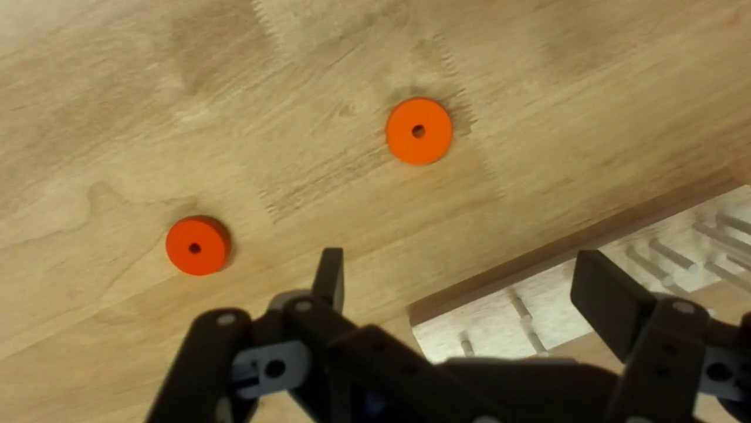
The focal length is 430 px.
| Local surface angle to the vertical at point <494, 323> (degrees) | 89 |
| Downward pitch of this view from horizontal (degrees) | 74 |
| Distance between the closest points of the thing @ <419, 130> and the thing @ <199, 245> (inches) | 4.3 |
